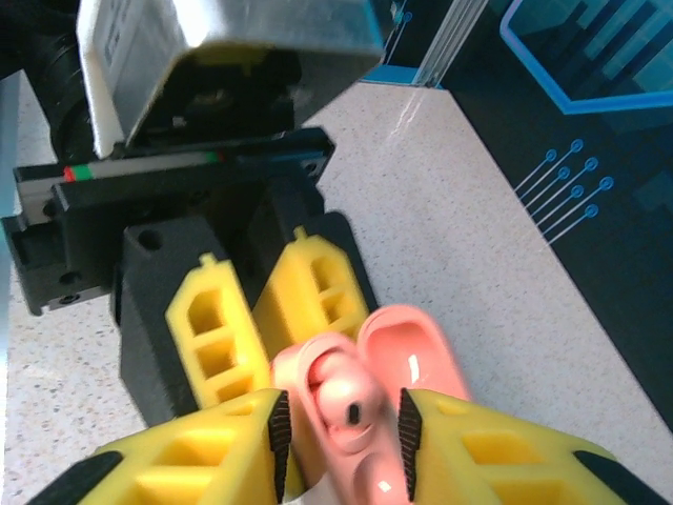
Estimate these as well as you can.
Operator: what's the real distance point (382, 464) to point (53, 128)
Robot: 5.8 in
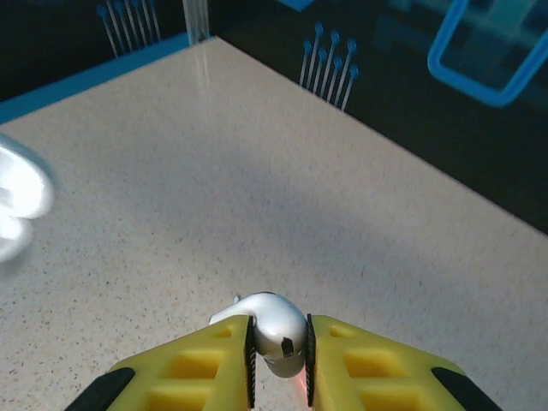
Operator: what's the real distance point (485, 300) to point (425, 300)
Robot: 3.3 in
